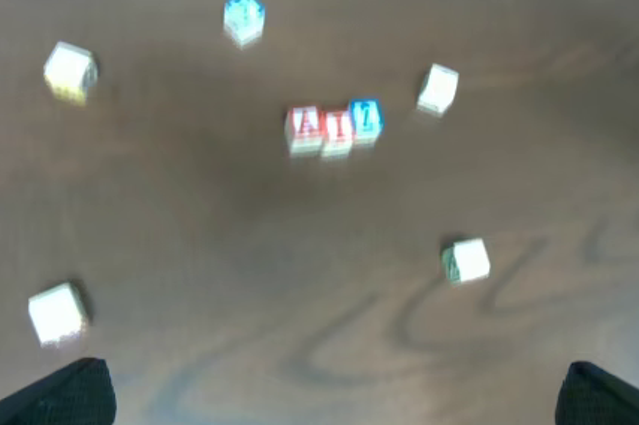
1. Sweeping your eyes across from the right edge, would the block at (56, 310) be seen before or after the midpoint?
After.
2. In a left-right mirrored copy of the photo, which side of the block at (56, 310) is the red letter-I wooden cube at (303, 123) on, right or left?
Left.
